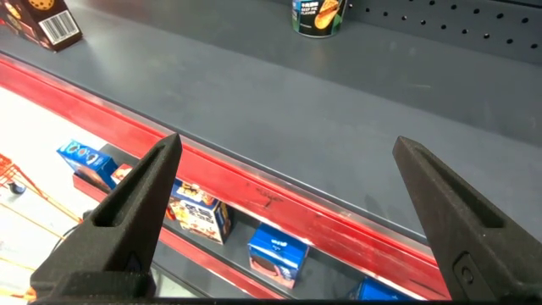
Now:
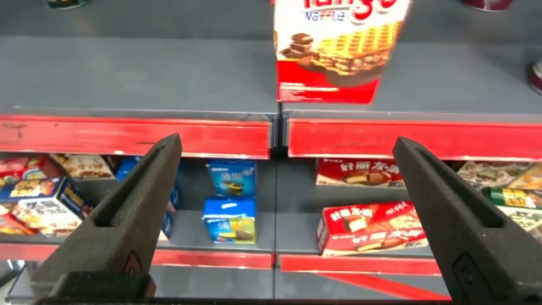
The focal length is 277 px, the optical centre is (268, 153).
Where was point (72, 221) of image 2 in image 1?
[212, 230]
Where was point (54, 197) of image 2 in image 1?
[212, 210]
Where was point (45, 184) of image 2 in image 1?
[207, 191]
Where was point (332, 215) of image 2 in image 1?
out of view
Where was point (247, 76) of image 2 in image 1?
[538, 213]
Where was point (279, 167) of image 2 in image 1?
hidden
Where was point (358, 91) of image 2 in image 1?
out of view
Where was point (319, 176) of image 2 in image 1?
hidden
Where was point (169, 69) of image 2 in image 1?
hidden
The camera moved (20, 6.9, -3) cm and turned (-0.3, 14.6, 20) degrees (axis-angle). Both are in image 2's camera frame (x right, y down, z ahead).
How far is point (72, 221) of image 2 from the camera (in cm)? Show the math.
Same point in image 1: (212, 230)
Lens distortion: small
With the camera's turn undone = (212, 230) rotated by (0.3, -14.6, -20) degrees = (168, 263)
Parallax in x = 168 - 72 = 96 px
Pixels from centre = 168 - 268 = -100 px
Depth = (focal length * move right - pixels from centre * move ahead) / parallax = (277 * 20 - (-100) * (-3)) / 96 = (5540 - 300) / 96 = 5240 / 96 = 54.6 cm
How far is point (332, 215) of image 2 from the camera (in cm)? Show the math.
Same point in image 1: out of view, so can't triangulate
Depth by eye: about 51.8 cm
